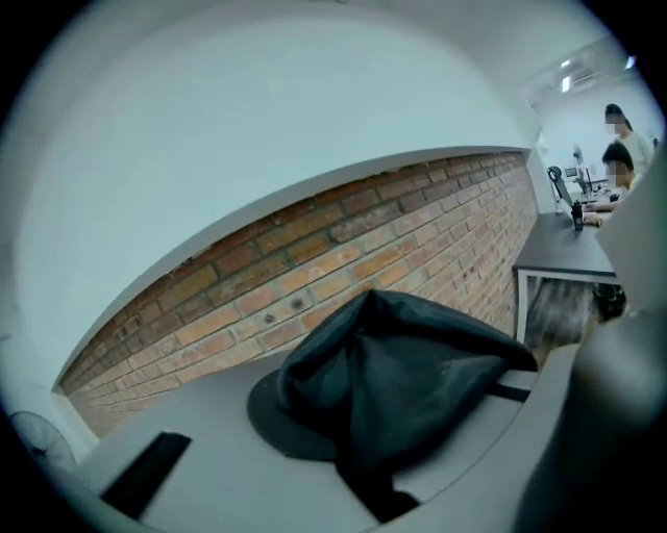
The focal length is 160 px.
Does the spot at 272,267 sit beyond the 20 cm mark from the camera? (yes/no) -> yes
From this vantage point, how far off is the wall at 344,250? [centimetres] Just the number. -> 41.6
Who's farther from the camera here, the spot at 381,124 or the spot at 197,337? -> spot at 197,337
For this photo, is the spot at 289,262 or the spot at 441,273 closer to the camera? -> spot at 289,262
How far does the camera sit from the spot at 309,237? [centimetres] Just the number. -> 39.3
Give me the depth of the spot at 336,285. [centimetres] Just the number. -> 41.4
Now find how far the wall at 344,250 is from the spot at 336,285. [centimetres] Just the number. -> 9.7
